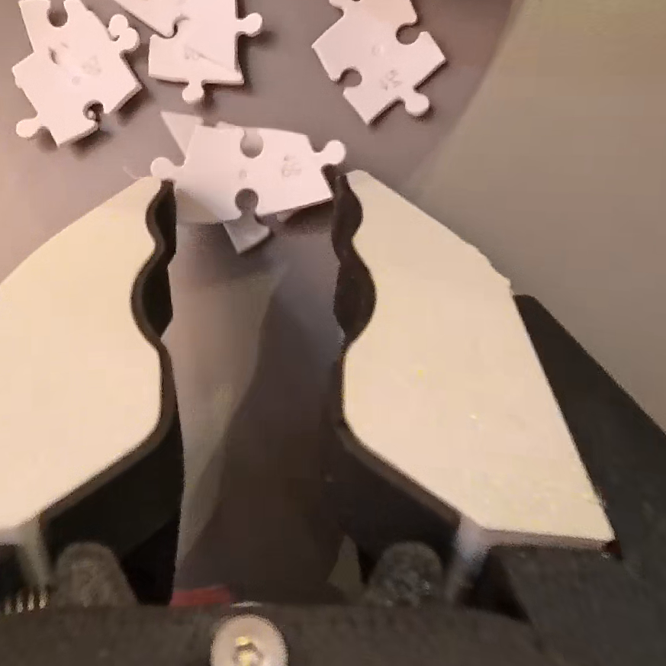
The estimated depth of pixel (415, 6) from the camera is 15.2 centimeters.
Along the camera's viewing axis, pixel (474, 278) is 9.8 centimeters out.
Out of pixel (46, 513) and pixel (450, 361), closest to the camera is pixel (46, 513).
